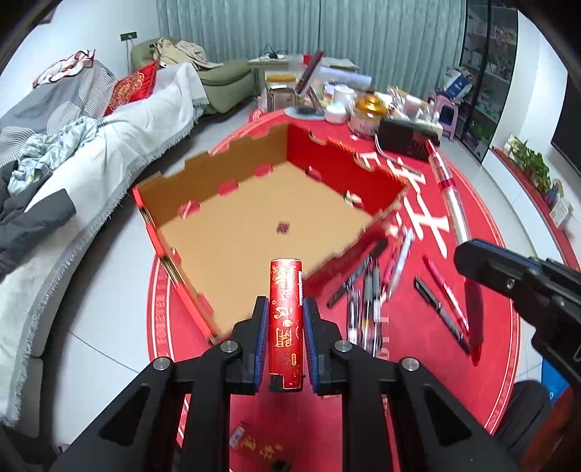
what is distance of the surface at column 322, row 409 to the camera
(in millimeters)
179
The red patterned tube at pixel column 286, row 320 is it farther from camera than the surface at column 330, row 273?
No.
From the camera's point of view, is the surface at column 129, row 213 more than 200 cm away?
No.
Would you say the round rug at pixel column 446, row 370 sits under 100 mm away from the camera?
No.
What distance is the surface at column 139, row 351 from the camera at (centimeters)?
59.2
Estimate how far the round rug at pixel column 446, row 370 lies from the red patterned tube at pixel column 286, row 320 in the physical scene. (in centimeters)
24.0
